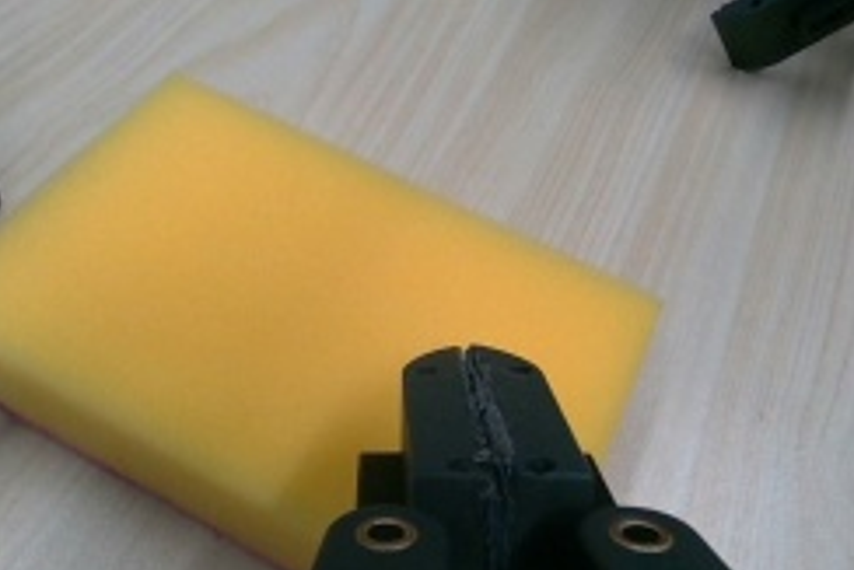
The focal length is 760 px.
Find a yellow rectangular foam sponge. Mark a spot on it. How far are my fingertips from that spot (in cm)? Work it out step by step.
Where the fingertips would meet: at (464, 411), depth ≈ 11.4 cm
Yellow rectangular foam sponge: at (204, 298), depth ≈ 12.5 cm
Forward = object depth - fingertip depth = 12.5 - 11.4 = 1.1 cm
Right of the fingertips ≈ -4.2 cm
Down from the fingertips ≈ -1.8 cm
Total distance = sqrt(forward^2 + right^2 + down^2) = sqrt(1.1^2 + (-4.2)^2 + (-1.8)^2) = 4.7 cm
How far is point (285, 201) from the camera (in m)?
0.139
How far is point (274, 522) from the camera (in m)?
0.114
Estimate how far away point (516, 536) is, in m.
0.076
